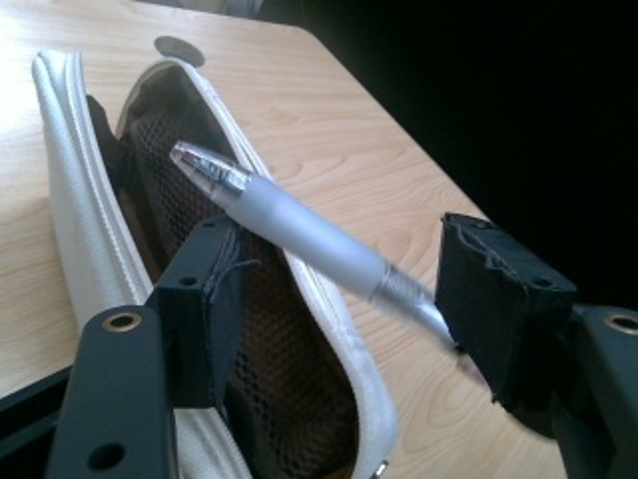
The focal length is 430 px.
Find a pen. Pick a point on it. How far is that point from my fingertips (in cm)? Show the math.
Where the fingertips would meet: at (336, 268), depth ≈ 11.4 cm
Pen: at (306, 232), depth ≈ 10.6 cm
Forward = object depth - fingertip depth = 10.6 - 11.4 = -0.8 cm
Right of the fingertips ≈ -0.8 cm
Down from the fingertips ≈ -0.9 cm
Straight-line distance = √(forward² + right² + down²) = √((-0.8)² + (-0.8)² + (-0.9)²) = 1.4 cm
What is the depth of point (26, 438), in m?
0.061
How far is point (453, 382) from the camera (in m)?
0.309
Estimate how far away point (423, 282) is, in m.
0.368
